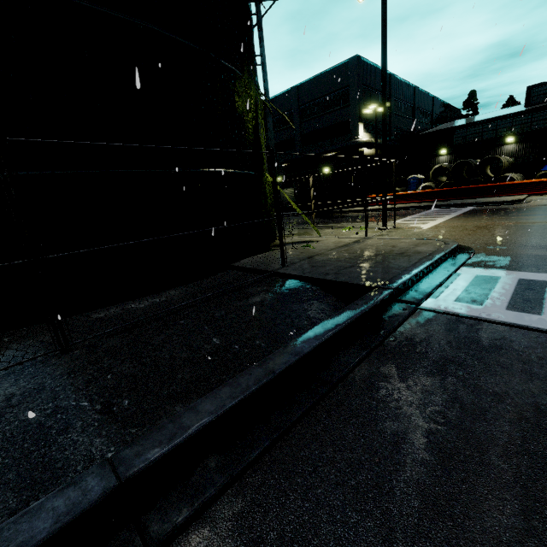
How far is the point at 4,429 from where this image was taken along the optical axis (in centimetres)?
281

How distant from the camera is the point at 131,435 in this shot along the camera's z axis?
283cm

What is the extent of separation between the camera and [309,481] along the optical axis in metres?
2.05

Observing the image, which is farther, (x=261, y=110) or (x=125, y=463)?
(x=261, y=110)

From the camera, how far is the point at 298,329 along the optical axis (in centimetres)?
480

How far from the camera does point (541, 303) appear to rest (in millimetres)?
4387

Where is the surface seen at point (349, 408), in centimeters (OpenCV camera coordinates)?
(75, 134, 270)

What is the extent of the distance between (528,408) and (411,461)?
4.27 feet

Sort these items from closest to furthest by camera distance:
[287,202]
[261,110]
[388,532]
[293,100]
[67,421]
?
1. [388,532]
2. [67,421]
3. [261,110]
4. [293,100]
5. [287,202]

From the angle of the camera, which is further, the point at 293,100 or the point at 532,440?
the point at 293,100

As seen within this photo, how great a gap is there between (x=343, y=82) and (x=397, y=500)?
118ft

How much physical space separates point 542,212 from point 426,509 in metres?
18.1

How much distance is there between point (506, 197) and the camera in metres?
22.4

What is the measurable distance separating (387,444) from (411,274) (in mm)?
4060

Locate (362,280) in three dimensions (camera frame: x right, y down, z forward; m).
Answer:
(1.84, 0.15, 5.64)

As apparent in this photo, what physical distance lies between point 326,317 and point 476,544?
3697 mm

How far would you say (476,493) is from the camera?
6.08ft

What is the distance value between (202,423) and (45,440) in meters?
1.75

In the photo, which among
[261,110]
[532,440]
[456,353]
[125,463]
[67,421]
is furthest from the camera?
[261,110]

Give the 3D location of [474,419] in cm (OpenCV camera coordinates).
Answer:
(179, 129, 243)

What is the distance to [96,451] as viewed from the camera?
265 cm

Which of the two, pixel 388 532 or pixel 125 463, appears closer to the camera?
pixel 388 532

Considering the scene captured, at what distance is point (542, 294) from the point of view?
4.71 metres
